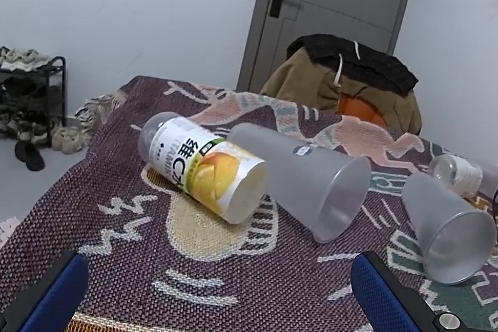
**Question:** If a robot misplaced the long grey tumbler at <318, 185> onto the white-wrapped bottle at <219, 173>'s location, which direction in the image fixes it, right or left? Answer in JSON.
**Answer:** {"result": "right"}

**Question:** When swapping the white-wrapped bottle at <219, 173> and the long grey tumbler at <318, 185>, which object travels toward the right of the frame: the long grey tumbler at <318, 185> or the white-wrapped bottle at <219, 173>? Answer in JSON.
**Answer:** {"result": "the white-wrapped bottle"}

